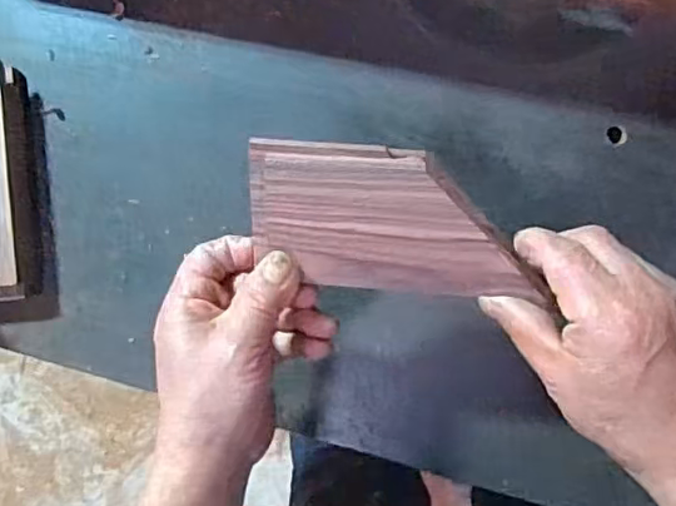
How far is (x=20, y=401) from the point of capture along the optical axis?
1.41m

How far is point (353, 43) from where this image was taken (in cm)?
49.5

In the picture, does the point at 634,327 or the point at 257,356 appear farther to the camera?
the point at 257,356

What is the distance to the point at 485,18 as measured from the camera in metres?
0.46

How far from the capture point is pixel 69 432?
54.86 inches

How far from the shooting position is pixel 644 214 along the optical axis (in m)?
0.45

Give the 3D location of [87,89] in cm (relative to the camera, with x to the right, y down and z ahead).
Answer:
(-17.8, -11.6, 50.8)

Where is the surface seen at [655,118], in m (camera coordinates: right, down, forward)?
(0.197, -0.084, 0.446)

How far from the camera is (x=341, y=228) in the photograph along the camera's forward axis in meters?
0.37

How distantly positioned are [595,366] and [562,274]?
46 mm

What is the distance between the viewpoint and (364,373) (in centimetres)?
47.6

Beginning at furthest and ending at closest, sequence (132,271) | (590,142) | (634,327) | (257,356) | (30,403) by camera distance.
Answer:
(30,403) → (132,271) → (590,142) → (257,356) → (634,327)

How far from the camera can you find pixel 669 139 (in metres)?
0.45

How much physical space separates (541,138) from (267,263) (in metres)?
0.20

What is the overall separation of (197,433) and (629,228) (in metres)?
0.29

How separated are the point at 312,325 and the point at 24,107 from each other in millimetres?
277

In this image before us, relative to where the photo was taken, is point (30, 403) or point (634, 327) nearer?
point (634, 327)

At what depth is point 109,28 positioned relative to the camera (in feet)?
1.67

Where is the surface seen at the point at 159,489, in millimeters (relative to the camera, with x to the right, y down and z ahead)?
(-87, 115, 350)

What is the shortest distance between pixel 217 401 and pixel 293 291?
70 mm

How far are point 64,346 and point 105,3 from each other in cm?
24.4

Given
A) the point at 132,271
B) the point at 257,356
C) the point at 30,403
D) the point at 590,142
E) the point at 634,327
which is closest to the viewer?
the point at 634,327

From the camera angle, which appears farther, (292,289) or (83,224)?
(83,224)
